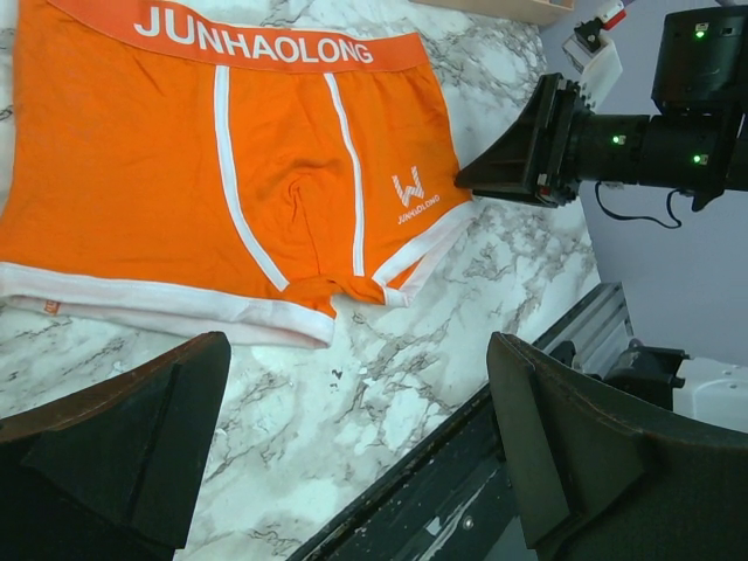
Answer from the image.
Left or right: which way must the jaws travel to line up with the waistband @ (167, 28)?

left

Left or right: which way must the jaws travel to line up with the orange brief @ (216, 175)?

left

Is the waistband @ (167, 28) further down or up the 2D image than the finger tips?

up

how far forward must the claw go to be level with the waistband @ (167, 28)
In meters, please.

0.210

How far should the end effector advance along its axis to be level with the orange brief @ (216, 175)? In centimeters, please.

15.6

